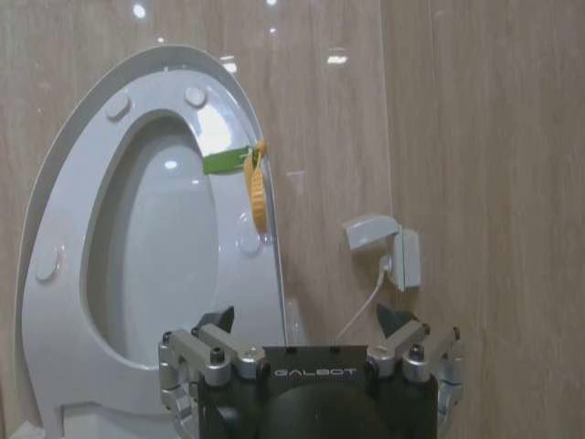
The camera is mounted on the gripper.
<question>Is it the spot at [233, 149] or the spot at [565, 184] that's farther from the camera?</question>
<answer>The spot at [233, 149]</answer>
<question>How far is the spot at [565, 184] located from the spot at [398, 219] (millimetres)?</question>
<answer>Roughly 415mm</answer>
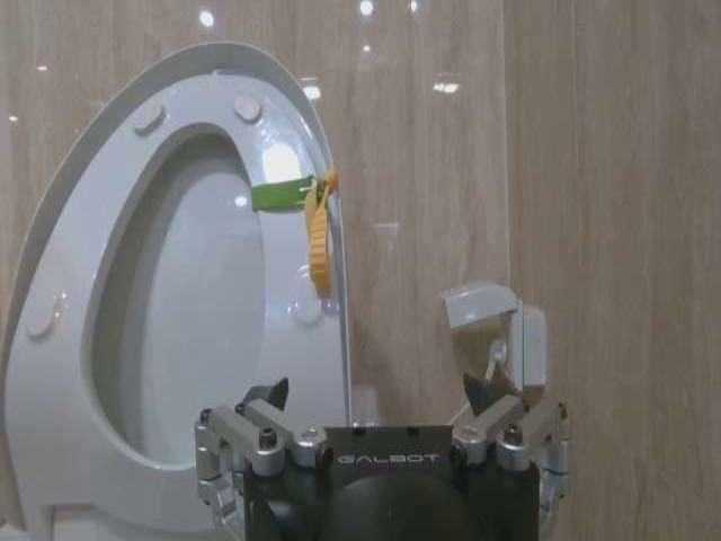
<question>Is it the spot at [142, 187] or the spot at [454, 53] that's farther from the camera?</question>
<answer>The spot at [454, 53]</answer>
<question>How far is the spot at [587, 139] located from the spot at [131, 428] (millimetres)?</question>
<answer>Roughly 600mm</answer>
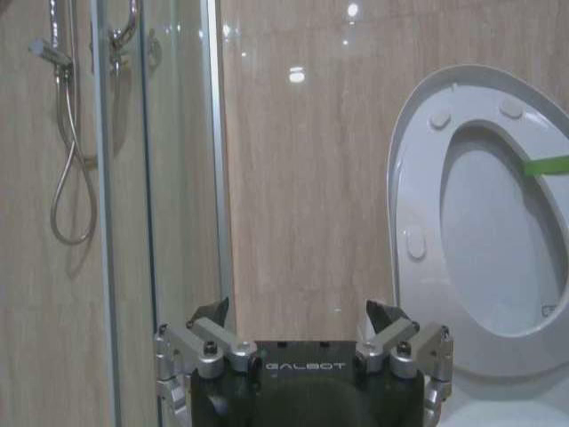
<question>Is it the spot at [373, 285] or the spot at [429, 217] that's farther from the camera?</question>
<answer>The spot at [373, 285]</answer>
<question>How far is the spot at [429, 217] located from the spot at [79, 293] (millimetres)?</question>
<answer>Roughly 994mm</answer>
